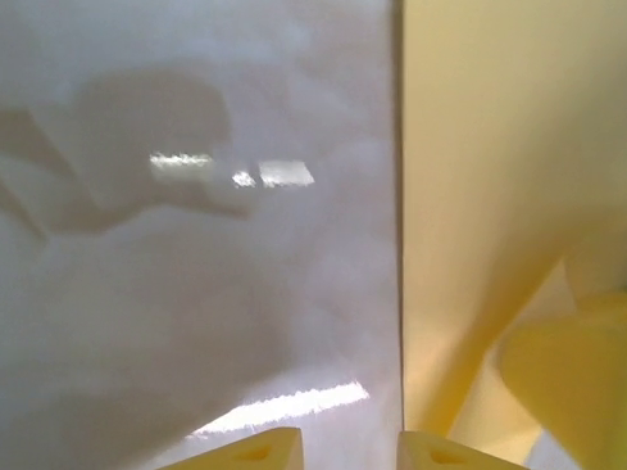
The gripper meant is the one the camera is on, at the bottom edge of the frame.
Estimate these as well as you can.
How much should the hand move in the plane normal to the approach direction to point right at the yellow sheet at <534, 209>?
Right by 0.05m, up by 0.03m.
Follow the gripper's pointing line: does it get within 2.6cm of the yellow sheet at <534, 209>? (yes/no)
No.
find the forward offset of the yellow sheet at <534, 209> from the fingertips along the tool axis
0.06m.
